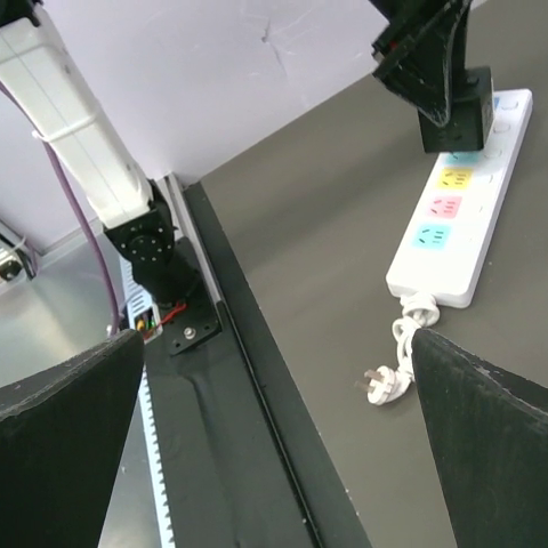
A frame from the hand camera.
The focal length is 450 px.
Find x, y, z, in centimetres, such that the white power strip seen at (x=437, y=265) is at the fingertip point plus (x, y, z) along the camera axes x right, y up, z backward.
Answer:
(14.5, 3.2, -27.5)
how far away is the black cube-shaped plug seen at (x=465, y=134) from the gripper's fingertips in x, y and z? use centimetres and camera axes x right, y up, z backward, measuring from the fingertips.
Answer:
(17.5, 16.0, -28.4)
